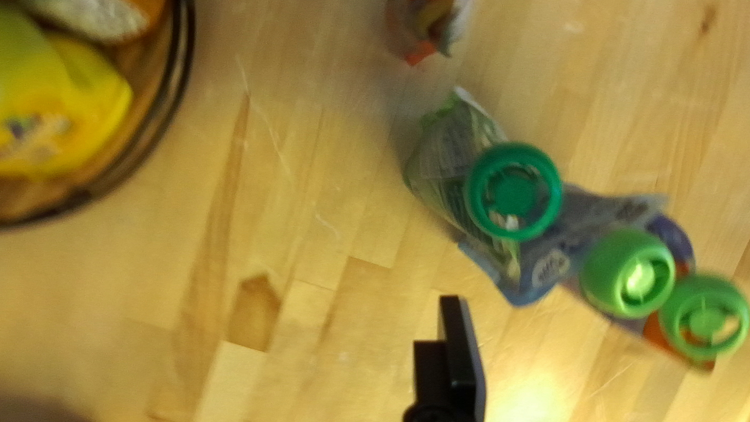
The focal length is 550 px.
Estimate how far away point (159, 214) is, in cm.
31.7
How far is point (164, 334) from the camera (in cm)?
33.2
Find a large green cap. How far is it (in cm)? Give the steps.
Pixel: (514, 173)
Edge pixels: (494, 236), (535, 147)
Apparent size = sqrt((535 - 494)^2 + (236 - 147)^2) = 98 px
Actual size: about 3.2 cm
Distance from the camera = focal length * actual size / apparent size = 550 * 3.2 / 98 = 18.0 cm
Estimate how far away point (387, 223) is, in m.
0.34
